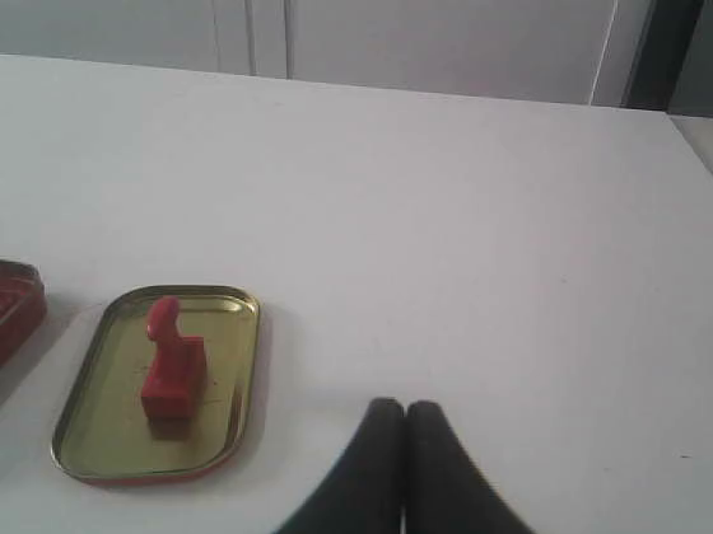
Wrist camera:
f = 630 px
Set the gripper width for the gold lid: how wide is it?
It's about 9.4 cm across.
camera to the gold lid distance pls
Approximately 31.0 cm.
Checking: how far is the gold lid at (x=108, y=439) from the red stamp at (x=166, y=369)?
Estimated: 4.2 cm.
